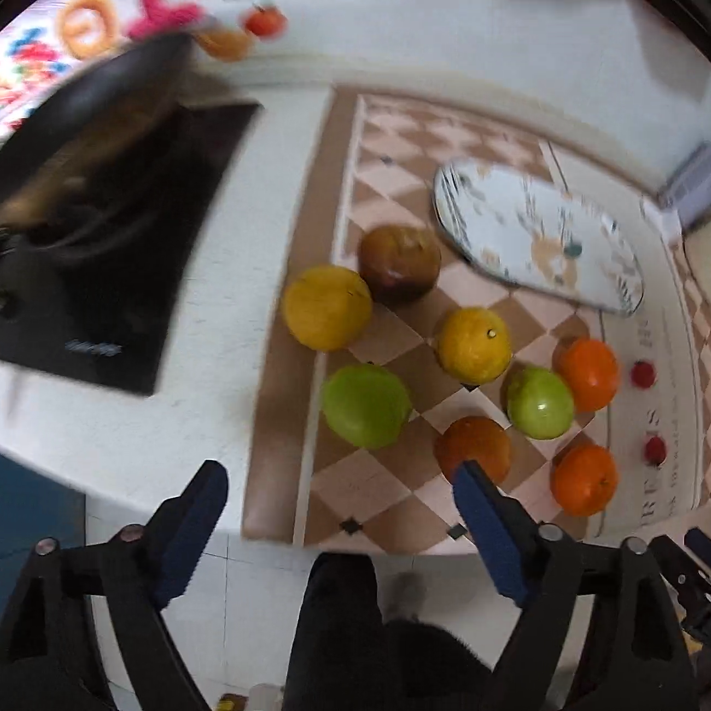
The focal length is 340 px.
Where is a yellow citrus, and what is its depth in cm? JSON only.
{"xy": [328, 304], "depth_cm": 20.9}
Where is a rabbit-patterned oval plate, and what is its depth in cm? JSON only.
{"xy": [526, 233], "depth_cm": 29.1}
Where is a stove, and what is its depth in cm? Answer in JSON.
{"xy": [85, 290], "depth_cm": 27.5}
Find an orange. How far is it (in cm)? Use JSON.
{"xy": [583, 482], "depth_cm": 20.6}
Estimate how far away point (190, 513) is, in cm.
7.9
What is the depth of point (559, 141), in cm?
35.2
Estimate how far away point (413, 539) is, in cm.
23.0
